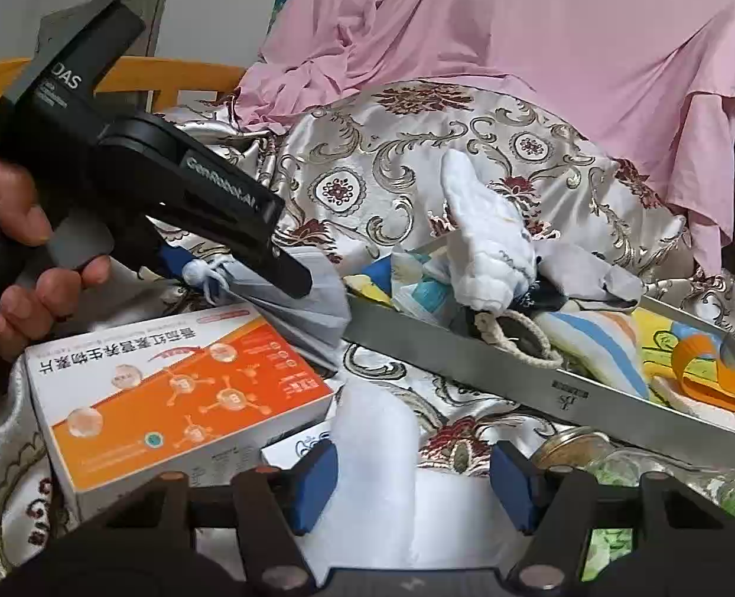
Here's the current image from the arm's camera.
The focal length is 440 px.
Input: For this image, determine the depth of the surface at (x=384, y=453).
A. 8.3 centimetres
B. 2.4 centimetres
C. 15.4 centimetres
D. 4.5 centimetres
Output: C.
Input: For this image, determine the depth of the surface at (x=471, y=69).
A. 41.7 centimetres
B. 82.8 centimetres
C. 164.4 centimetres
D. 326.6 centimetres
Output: B.
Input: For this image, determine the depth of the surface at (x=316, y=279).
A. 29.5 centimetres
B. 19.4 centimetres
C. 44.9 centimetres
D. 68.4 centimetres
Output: A.
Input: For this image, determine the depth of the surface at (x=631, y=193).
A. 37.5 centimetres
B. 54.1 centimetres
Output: B.
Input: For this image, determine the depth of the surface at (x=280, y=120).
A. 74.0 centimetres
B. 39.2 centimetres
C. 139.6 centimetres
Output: A.
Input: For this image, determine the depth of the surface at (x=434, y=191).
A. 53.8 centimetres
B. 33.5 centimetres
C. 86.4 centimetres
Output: A.
